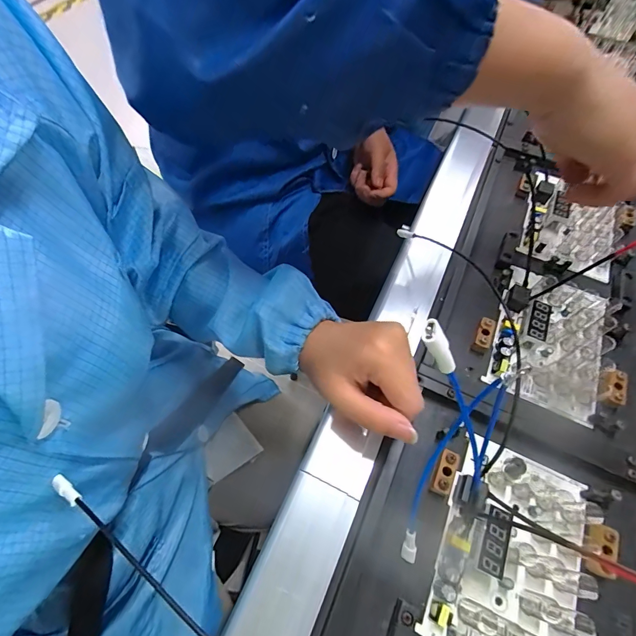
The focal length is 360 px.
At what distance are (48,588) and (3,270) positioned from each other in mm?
200

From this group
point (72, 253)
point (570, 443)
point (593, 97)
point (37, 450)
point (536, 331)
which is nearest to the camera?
point (37, 450)

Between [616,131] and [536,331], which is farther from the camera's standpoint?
[536,331]

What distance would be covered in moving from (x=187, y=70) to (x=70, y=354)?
16.1 centimetres

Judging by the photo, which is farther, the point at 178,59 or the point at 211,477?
the point at 211,477

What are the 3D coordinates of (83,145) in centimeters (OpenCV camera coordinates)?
(-14.2, -10.4, 21.4)

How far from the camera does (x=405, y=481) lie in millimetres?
265

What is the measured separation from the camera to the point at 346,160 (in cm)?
64.7

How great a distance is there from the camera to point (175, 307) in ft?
1.097

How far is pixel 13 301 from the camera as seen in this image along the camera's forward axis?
150 millimetres

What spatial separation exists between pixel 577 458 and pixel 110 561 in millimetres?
391

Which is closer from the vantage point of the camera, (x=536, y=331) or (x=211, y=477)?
(x=536, y=331)

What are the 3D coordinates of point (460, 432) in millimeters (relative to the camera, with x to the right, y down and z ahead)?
(112, 90, 287)

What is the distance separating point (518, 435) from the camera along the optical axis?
0.284 meters

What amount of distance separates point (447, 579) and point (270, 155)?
548 millimetres

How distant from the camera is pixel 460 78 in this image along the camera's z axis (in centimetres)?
21.6

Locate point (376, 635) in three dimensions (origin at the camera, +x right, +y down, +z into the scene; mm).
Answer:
(35, 195, 221)

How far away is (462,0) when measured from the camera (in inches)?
7.23

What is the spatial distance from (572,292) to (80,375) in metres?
0.413

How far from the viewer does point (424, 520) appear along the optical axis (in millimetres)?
258

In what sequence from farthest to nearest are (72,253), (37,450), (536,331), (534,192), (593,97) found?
(534,192) → (536,331) → (593,97) → (72,253) → (37,450)

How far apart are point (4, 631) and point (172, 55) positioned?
1.064 ft

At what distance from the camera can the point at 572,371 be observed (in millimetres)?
320
